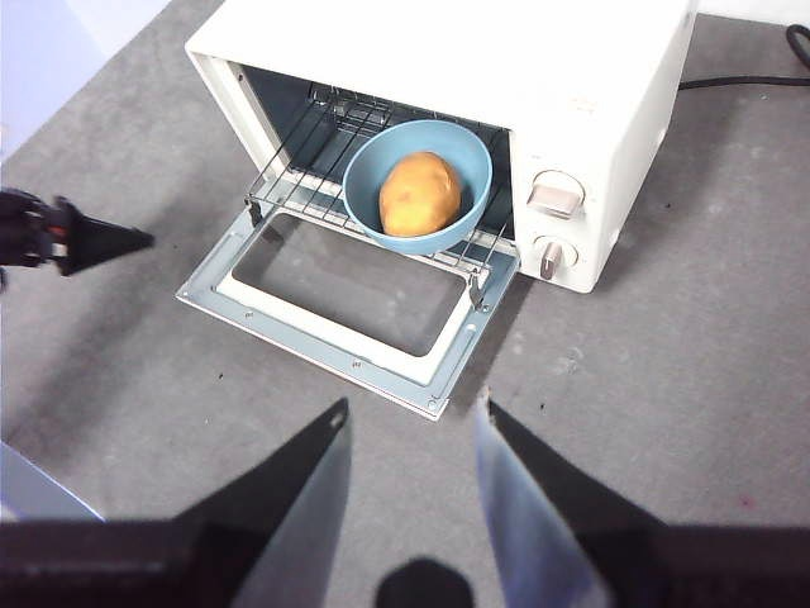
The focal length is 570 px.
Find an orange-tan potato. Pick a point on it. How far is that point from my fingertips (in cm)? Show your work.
Where the fingertips would meet: at (414, 412), depth ≈ 13.4 cm
Orange-tan potato: at (420, 194), depth ≈ 45.4 cm
Ahead = object depth - fingertip depth = 45.4 - 13.4 = 32.0 cm
Right of the fingertips ≈ 0.5 cm
Down from the fingertips ≈ -11.2 cm
Distance = √(ahead² + right² + down²) = √(32.0² + 0.5² + (-11.2)²) = 33.9 cm
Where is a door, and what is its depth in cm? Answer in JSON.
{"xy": [341, 298], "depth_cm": 57.3}
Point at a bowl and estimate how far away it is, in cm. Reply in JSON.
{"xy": [463, 153], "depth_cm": 46.5}
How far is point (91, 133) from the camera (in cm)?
76.7
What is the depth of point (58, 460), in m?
0.531
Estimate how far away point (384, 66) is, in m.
0.411
